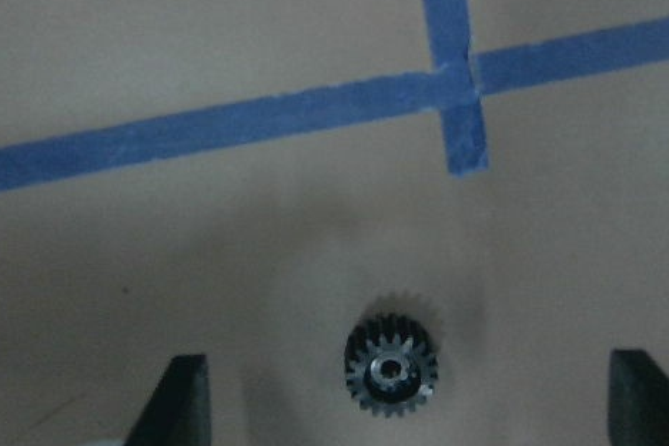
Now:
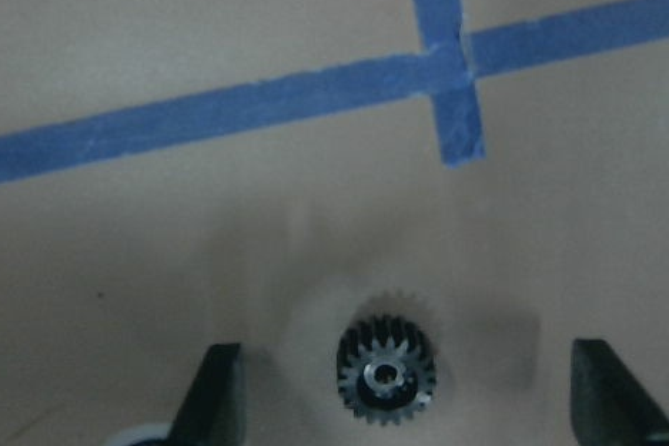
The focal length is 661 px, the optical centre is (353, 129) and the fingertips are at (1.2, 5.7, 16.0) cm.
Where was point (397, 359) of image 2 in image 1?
[402, 355]
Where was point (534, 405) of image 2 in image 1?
[531, 402]
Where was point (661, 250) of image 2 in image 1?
[650, 257]
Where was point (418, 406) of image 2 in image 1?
[420, 399]
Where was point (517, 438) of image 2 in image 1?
[515, 432]
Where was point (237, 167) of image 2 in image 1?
[258, 173]
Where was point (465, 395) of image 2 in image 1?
[465, 389]
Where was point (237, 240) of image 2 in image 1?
[254, 241]
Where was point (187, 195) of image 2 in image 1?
[211, 199]
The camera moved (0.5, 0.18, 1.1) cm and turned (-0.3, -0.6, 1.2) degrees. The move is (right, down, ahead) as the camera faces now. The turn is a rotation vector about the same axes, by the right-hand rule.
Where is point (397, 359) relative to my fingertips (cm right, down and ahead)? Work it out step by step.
Match in image 1: (402, 355)
Lens distortion: small
Corrected for the turn = (402, 355) rotated by (0.3, 0.6, -1.2) degrees = (414, 350)
Shift in x = 414 - 397 = 17 px
Pixels from centre = 414 - 353 = 61 px
Depth = (focal length * move right - pixels from centre * move ahead) / shift = (661 * 0.5 - 61 * 1.1) / 17 = (330.5 - 67.1) / 17 = 263.4 / 17 = 15.5 cm
Right of the camera = (x - centre x) * depth / focal length = (397 - 353) * 15.5 / 661 = 1.0 cm
Down from the camera = (y - centre y) * depth / focal length = (359 - 129) * 15.5 / 661 = 5.4 cm
From the fingertips = (right, down, depth) - fingertips = (1.0, 5.4, 15.5) - (1.2, 5.7, 16.0) = (-0.2, -0.3, -0.5) cm
Between the fingers? yes
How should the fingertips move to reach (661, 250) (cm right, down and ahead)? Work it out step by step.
Match in image 1: (650, 257)
Lens distortion: small
Corrected for the turn = (650, 257) rotated by (0.3, 0.6, -1.2) degrees = (661, 248)
Shift in y = 248 - 250 = -2 px, too small to triangulate
Depth ≈ 15.2 cm
Right of the camera = (x - centre x) * depth / focal length = (661 - 353) * 15.2 / 661 = 7.1 cm
Down from the camera = (y - centre y) * depth / focal length = (250 - 129) * 15.2 / 661 = 2.8 cm
From the fingertips = (right, down, depth) - fingertips = (7.1, 2.8, 15.2) - (1.2, 5.7, 16.0) = (5.9, -2.9, -0.8) cm
Between the fingers? no
